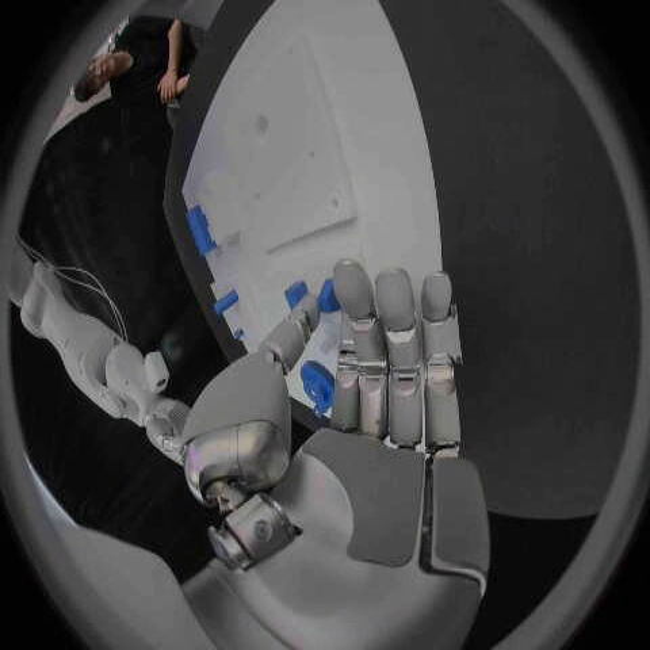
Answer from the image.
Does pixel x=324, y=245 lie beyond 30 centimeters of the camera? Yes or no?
No.
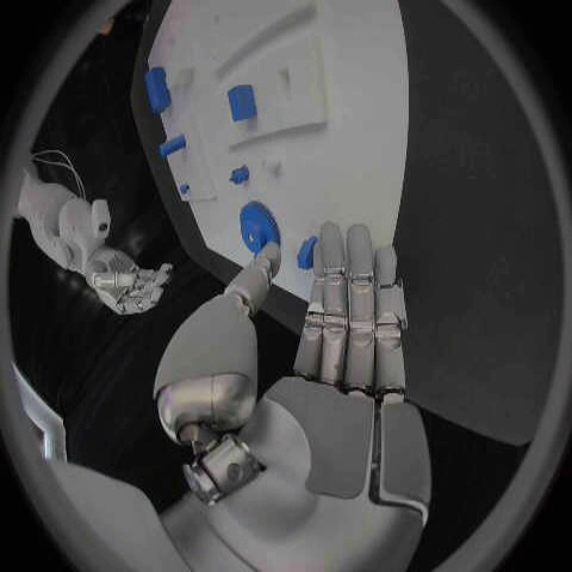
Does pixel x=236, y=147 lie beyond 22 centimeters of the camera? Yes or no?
No.
